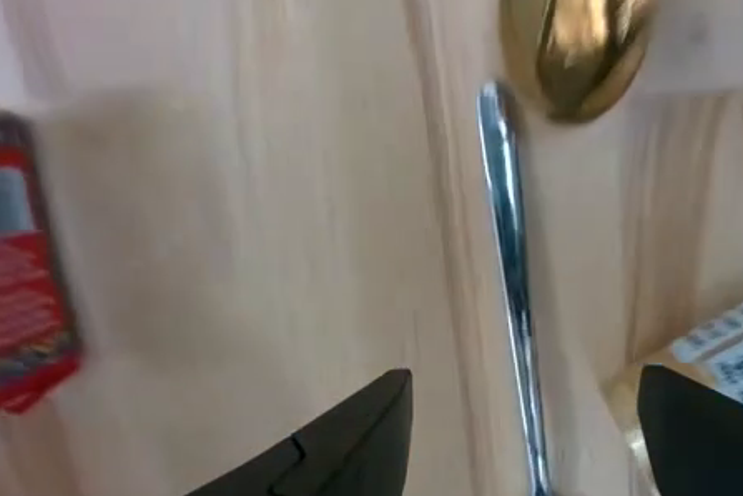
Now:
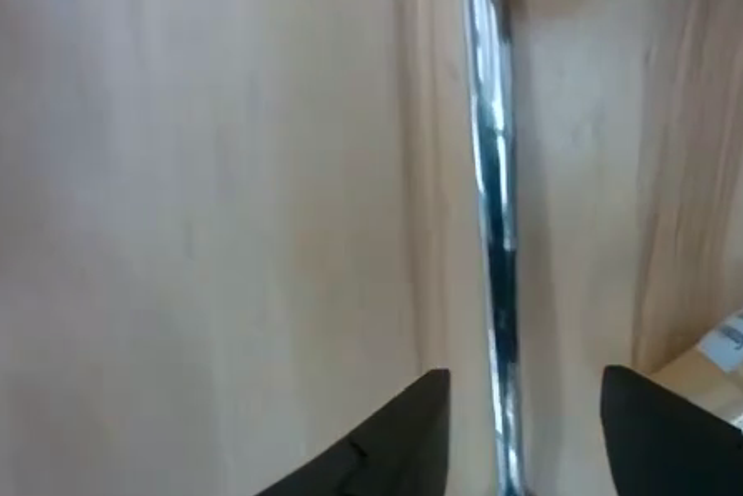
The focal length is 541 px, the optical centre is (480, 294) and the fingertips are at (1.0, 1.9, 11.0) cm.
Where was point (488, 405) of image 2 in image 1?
[517, 412]
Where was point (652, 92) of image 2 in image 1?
[628, 178]
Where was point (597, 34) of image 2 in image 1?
[583, 142]
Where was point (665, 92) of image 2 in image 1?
[638, 177]
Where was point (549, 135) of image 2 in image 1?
[549, 210]
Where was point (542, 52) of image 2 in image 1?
[541, 151]
